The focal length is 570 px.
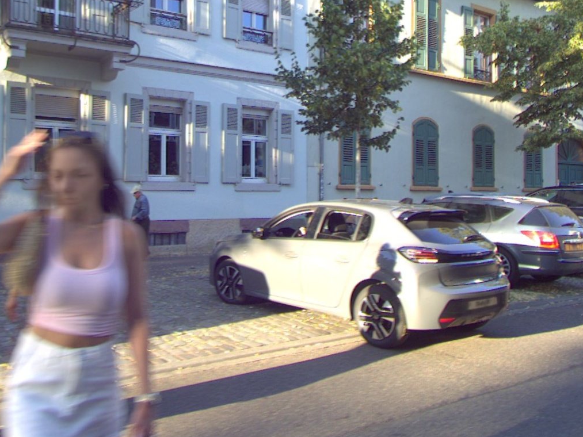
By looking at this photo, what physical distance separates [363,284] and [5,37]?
8158 mm

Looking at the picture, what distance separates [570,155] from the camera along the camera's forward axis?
87.8ft

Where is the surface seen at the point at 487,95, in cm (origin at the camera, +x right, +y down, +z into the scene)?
(612, -381, 1916)

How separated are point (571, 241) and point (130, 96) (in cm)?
888

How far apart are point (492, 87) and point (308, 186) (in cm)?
951

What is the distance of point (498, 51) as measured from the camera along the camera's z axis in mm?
18450

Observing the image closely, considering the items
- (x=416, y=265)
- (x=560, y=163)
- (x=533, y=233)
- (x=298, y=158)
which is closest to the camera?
(x=416, y=265)

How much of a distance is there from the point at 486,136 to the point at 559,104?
3.16 m

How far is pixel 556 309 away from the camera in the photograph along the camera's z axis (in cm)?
825

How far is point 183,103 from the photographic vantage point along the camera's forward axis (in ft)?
43.6

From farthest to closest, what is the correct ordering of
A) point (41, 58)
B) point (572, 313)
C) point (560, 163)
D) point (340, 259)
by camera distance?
point (560, 163) → point (41, 58) → point (572, 313) → point (340, 259)

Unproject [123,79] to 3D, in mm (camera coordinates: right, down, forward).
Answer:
(-3760, -2988, 12159)

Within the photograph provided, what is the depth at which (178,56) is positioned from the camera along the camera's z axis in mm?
13035

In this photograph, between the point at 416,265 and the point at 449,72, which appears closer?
the point at 416,265

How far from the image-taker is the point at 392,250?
595cm

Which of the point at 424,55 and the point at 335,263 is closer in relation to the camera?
the point at 335,263

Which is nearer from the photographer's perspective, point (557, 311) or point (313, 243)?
point (313, 243)

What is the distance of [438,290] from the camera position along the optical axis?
5.80 meters

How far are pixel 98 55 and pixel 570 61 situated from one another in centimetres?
1349

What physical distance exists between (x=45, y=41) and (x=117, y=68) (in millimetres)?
1814

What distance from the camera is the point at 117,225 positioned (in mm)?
1898

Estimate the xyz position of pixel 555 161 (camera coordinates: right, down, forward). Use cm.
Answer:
(1055, -231, 2528)

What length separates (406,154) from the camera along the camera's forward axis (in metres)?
18.7
